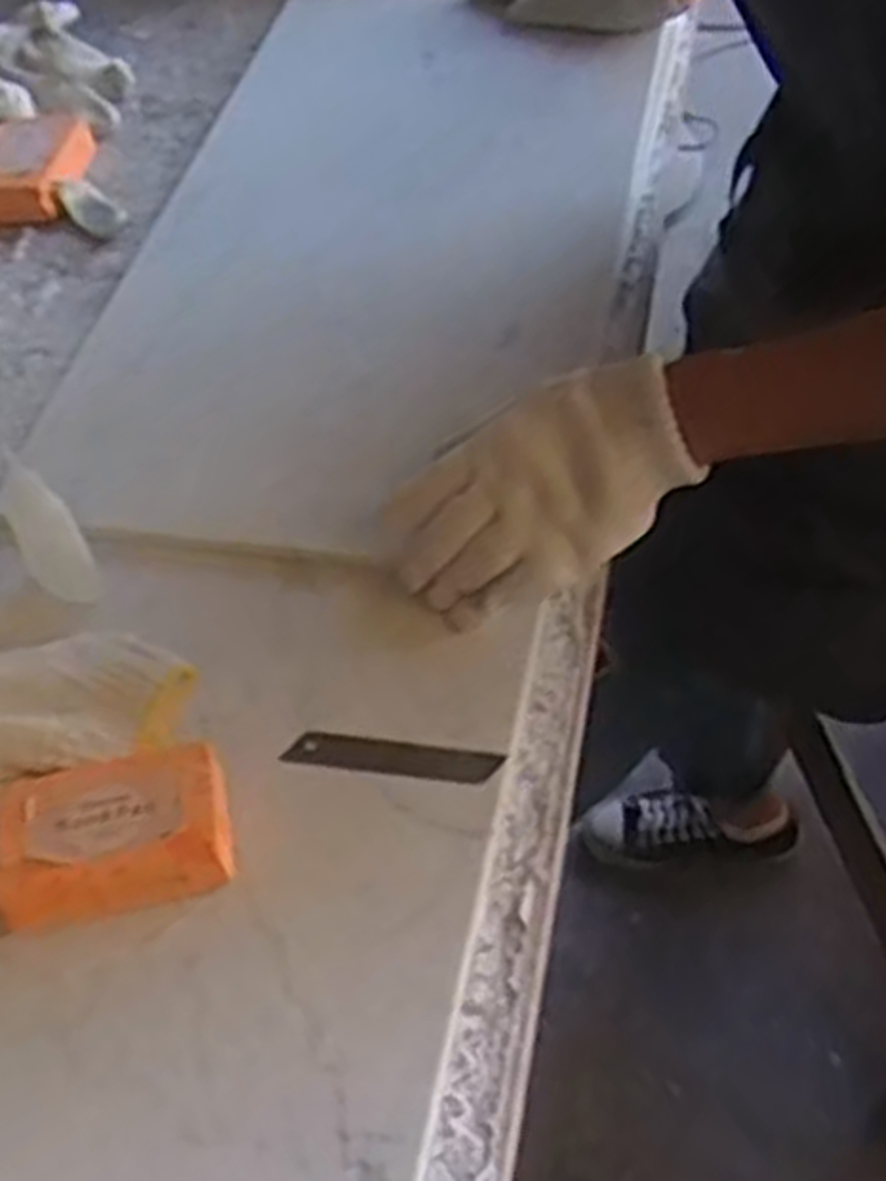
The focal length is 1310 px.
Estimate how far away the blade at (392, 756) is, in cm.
60.6
